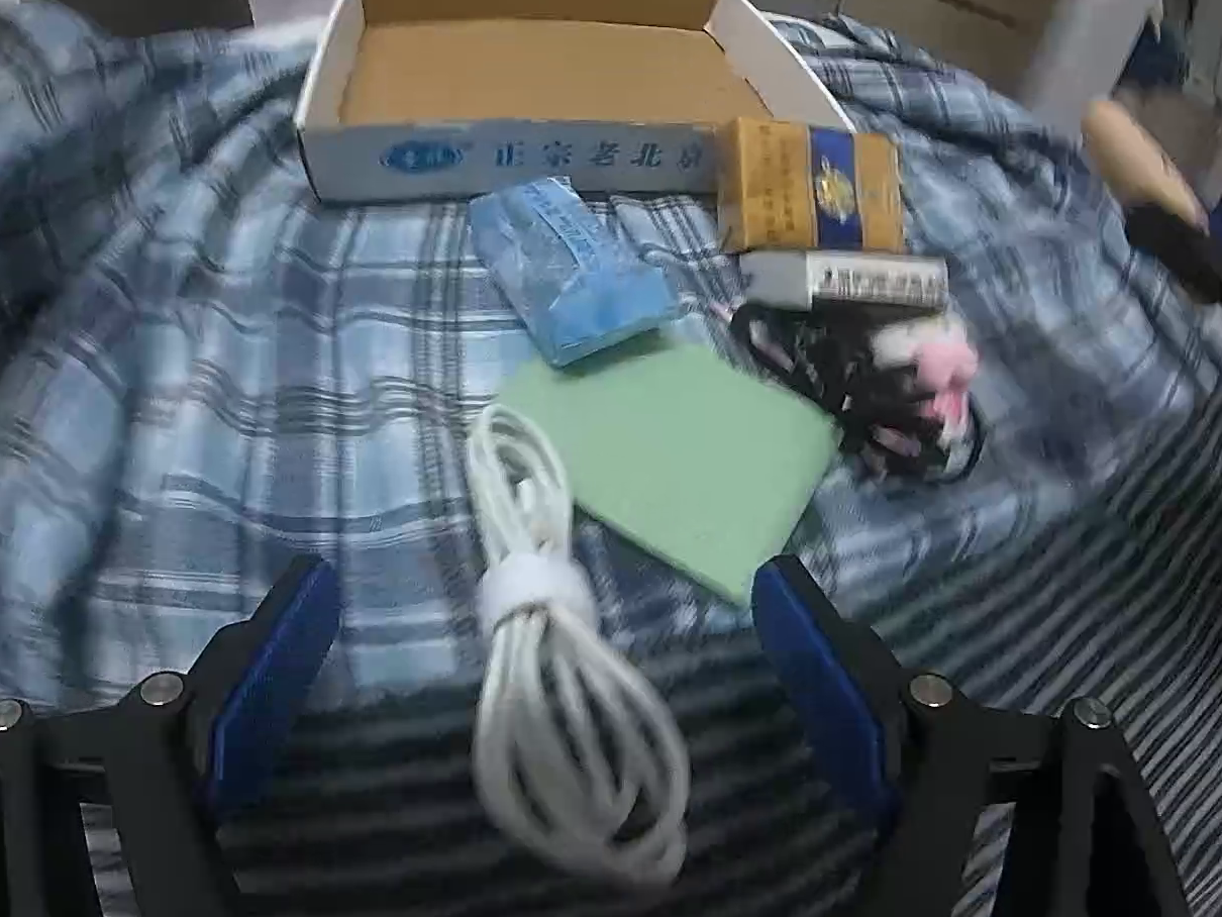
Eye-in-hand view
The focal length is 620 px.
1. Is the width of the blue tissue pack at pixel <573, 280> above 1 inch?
yep
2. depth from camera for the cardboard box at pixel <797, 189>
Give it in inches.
8.8 inches
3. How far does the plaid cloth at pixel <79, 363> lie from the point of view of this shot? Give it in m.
0.156 metres
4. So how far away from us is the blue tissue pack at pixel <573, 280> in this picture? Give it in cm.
18.6 centimetres
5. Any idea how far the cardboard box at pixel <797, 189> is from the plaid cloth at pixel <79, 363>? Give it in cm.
26.7 centimetres
